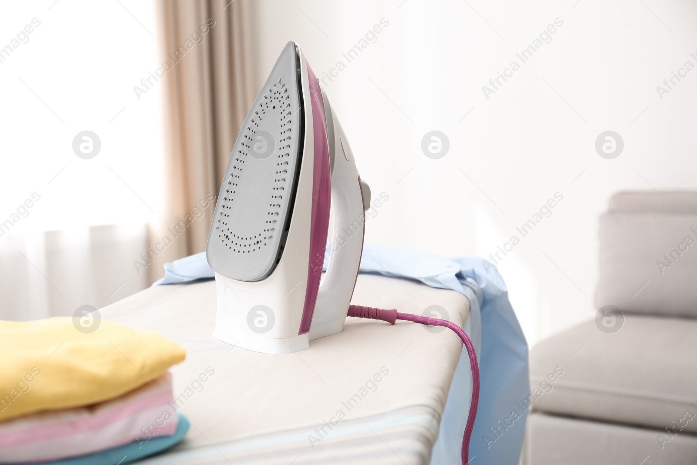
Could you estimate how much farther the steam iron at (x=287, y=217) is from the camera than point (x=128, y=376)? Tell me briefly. Around 6.7 inches deeper.
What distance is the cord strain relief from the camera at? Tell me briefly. Somewhere near 29.6 inches.
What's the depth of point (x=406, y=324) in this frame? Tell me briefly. I'd estimate 29.6 inches.
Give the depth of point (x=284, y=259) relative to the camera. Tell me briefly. Its depth is about 25.5 inches.
